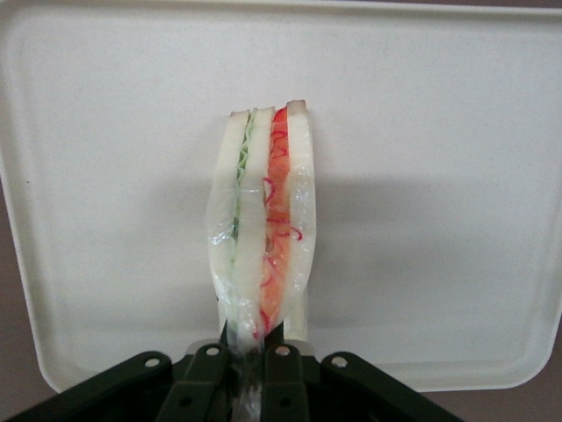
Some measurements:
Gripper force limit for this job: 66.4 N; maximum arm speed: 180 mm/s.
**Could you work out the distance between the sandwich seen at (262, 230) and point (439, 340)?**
202 millimeters.

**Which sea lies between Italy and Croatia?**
The Adriatic Sea lies between Italy and Croatia.

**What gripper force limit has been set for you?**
66.4 N

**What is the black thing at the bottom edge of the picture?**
Your gripper

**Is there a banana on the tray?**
No, there is no banana on the tray.

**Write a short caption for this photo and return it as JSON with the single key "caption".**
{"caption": "A black gripper holding a plastic-wrapped sandwich over a pale tray"}

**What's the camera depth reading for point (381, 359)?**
264 millimeters.

